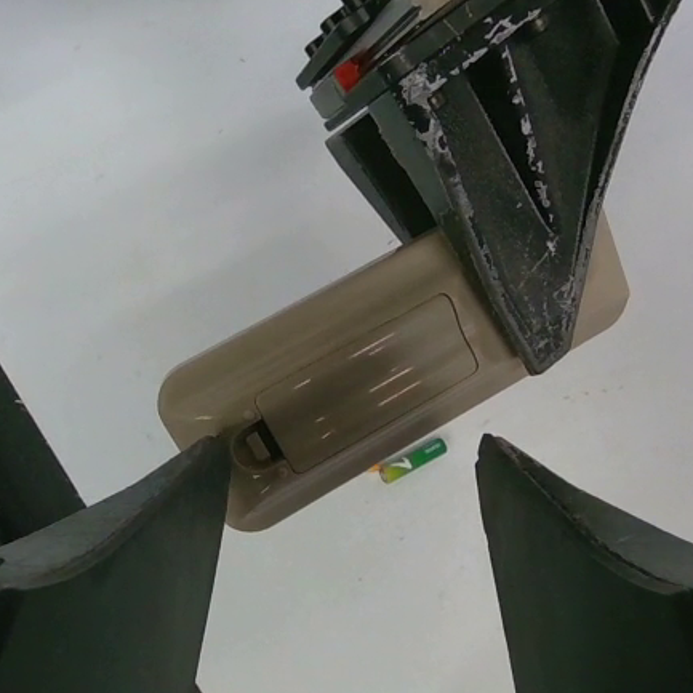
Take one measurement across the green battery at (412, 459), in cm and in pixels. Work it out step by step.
Real span ≈ 4.5 cm
Endpoints: (380, 476), (446, 443)
Span in pixels = √((446 - 380)² + (476 - 443)²) = 74 px
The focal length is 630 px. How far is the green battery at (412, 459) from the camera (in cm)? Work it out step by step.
Distance from the camera = focal length × real span / span in pixels = 630 × 4.5 / 74 = 38.3 cm
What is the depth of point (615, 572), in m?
0.072
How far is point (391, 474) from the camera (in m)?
0.366
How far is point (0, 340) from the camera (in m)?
0.327
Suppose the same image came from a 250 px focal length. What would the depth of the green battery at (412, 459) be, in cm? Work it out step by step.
Distance from the camera = focal length × real span / span in pixels = 250 × 4.5 / 74 = 15.2 cm
